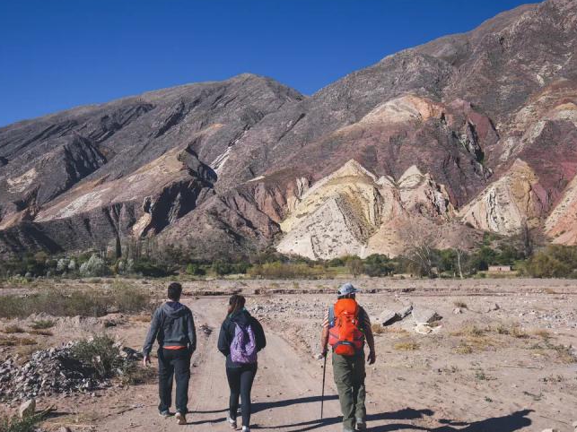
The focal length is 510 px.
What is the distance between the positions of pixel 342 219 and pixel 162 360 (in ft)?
194

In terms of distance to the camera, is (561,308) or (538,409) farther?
(561,308)

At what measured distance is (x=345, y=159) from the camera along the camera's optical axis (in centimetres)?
7807

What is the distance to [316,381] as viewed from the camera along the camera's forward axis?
9.50 meters

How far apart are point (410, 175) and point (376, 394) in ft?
216

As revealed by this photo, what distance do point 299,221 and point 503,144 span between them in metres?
31.8

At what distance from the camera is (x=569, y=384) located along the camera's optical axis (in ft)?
30.0

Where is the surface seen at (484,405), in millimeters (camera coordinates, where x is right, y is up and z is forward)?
(2998, -2914, 7996)

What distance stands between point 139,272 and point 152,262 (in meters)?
5.99

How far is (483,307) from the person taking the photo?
2130 centimetres

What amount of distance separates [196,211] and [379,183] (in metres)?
27.4

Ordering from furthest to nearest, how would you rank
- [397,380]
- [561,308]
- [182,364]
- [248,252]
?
[248,252], [561,308], [397,380], [182,364]

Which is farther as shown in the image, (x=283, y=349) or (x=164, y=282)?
(x=164, y=282)

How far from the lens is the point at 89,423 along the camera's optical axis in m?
6.83

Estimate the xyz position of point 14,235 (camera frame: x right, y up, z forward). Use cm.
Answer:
(-4041, -285, 7347)

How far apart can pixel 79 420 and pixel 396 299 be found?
834 inches

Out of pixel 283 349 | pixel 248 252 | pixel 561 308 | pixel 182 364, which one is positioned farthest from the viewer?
pixel 248 252

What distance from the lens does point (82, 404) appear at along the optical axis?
307 inches

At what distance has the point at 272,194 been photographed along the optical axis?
79.2 m

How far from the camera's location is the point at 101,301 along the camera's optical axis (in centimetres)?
2043

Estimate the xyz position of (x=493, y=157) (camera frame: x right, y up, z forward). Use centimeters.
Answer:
(2976, 854, 7521)

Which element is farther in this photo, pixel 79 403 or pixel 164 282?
pixel 164 282

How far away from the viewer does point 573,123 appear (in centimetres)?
6768
